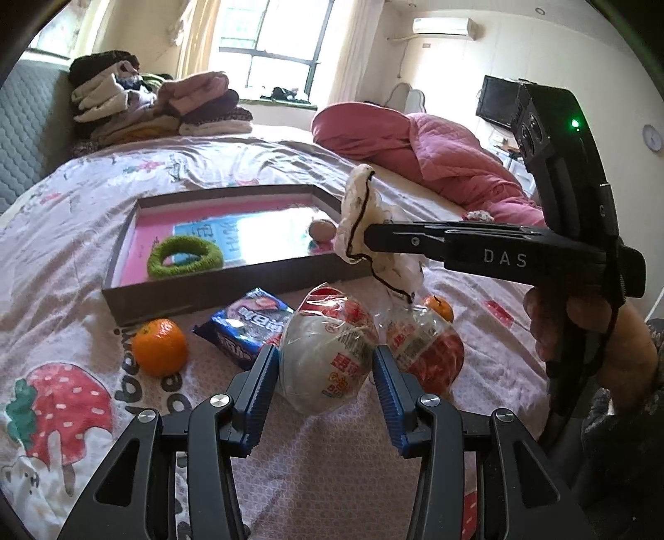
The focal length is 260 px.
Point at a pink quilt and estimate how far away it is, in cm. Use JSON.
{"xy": [439, 154], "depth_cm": 68.5}
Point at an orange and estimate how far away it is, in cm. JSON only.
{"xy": [160, 344], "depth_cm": 13.3}
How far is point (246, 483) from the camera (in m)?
0.103
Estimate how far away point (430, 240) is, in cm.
13.1
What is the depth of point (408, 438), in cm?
6.6
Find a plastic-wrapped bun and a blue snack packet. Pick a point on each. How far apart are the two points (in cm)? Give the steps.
Plastic-wrapped bun: pixel (328, 340), depth: about 11.4 cm
Blue snack packet: pixel (254, 321), depth: about 16.5 cm
Difference across the image: about 4.9 cm
Depth difference = 16.5 - 11.4 = 5.1 cm
Straight-line distance = sqrt(difference across the image^2 + depth difference^2) = sqrt(4.9^2 + 5.1^2) = 7.1 cm
